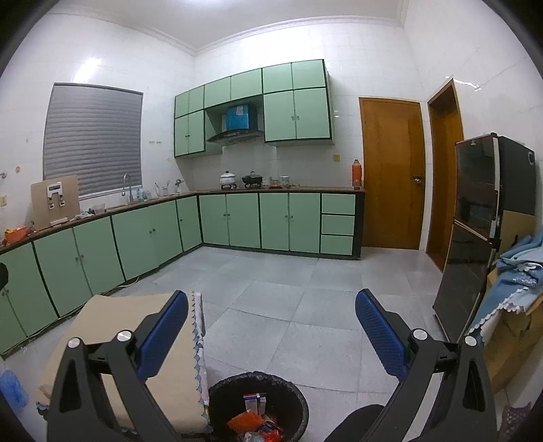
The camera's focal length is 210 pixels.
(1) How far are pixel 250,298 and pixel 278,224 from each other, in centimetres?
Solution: My estimate is 108 cm.
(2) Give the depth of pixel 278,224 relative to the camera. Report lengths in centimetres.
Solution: 248 cm or so.
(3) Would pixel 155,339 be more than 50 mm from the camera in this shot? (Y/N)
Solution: Y
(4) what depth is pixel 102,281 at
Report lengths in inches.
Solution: Its depth is about 58 in.
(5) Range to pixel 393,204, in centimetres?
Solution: I'd say 244 cm.
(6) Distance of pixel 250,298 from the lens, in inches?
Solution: Close to 65 in.
